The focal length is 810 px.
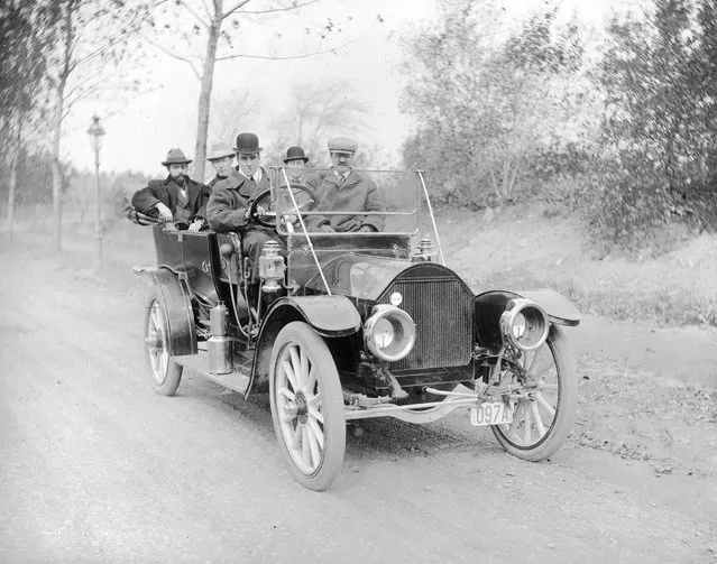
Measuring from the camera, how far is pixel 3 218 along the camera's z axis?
116 inches

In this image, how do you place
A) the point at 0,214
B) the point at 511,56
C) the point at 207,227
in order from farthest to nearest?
1. the point at 511,56
2. the point at 207,227
3. the point at 0,214

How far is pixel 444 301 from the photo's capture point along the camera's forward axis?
183 inches

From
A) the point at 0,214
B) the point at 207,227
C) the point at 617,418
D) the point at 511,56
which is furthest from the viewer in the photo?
the point at 511,56

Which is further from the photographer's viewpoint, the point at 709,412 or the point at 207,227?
the point at 207,227

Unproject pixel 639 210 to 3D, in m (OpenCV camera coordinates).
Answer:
(1.84, -0.47, 5.32)

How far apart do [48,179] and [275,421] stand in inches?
85.7

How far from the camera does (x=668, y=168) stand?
193 inches

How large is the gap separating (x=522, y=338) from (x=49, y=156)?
274cm

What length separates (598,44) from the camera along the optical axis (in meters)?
6.52

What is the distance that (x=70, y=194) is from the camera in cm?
426

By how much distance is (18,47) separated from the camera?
2.37 meters

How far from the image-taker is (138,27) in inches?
147

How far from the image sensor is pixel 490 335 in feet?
16.1

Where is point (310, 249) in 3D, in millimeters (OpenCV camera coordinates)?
(-304, -205, 5125)

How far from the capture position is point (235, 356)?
604 cm

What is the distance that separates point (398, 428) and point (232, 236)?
1.76 m

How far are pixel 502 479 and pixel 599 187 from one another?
9.58 ft

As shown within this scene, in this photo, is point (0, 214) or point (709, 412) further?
point (709, 412)

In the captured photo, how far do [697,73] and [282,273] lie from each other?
8.82 ft

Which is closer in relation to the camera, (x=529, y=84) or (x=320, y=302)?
(x=320, y=302)

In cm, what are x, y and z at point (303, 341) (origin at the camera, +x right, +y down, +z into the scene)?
(-29, 32, 431)

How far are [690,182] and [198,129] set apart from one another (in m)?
7.42
